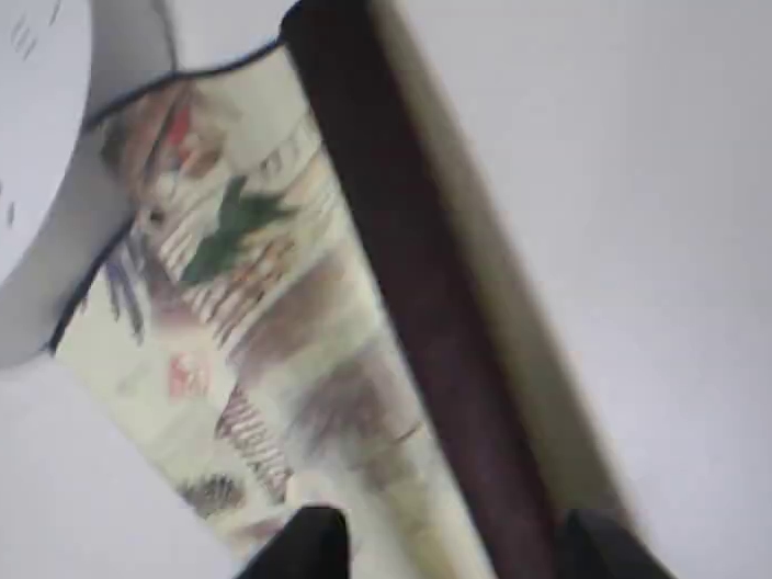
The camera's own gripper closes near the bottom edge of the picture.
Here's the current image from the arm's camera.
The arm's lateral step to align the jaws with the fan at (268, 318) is 0.045 meters left.
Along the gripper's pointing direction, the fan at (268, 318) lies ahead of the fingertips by 0.137 meters.
